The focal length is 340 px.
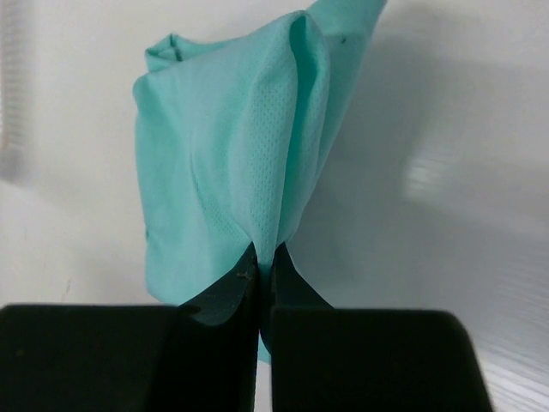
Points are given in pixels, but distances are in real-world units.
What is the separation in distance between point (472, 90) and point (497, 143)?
2.9cm

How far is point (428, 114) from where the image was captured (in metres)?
0.178

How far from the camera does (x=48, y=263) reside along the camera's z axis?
42.2cm

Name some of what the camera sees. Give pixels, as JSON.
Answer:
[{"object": "folded teal-green t-shirt", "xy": [232, 180]}]

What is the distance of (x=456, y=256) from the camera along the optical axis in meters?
0.181

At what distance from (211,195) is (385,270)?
112 millimetres

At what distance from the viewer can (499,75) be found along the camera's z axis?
0.160m

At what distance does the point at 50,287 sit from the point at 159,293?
0.781ft

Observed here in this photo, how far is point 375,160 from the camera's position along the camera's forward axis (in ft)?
0.643

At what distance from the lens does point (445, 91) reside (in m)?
0.173

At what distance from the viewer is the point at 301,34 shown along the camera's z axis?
119 millimetres

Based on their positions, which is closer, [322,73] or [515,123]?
[322,73]

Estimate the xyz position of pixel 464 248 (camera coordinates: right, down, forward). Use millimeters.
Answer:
(97, 24, 179)

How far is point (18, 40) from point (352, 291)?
1.485 feet

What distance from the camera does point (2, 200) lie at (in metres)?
0.465

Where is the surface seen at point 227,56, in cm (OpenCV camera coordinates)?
(-2.6, -7.1, 16.1)

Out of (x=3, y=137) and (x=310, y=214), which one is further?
(x=3, y=137)

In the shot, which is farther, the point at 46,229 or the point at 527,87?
the point at 46,229
